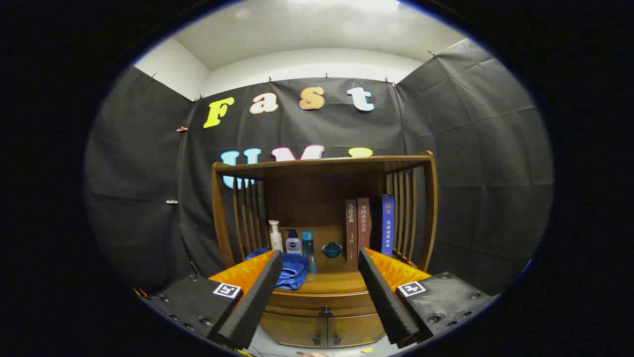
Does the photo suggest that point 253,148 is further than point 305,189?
Yes

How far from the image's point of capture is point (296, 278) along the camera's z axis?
37.0 cm

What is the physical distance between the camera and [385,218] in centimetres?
48.4

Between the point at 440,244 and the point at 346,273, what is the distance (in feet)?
2.313

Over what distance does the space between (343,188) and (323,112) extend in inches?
32.72

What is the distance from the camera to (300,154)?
1110 mm

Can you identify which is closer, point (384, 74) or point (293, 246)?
point (293, 246)

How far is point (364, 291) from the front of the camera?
0.314 metres

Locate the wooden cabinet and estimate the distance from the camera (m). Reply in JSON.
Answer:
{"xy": [324, 297], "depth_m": 0.309}

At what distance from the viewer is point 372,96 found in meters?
1.211

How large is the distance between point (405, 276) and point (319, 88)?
1568mm

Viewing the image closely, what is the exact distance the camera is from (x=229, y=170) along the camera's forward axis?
0.364 m

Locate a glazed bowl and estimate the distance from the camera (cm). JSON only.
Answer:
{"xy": [331, 249], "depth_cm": 55.4}

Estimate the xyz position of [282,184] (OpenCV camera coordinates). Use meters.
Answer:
(-0.167, -0.003, 0.710)

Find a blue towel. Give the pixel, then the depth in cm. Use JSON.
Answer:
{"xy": [292, 270], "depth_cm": 37.2}

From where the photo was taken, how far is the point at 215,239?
1005 mm

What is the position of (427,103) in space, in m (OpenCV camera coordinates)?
(0.817, -0.715, 0.877)

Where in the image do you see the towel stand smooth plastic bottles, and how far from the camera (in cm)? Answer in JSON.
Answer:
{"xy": [292, 242], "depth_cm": 57.7}

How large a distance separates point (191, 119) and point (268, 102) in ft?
2.728

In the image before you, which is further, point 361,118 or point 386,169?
point 361,118

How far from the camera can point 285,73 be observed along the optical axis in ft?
4.171
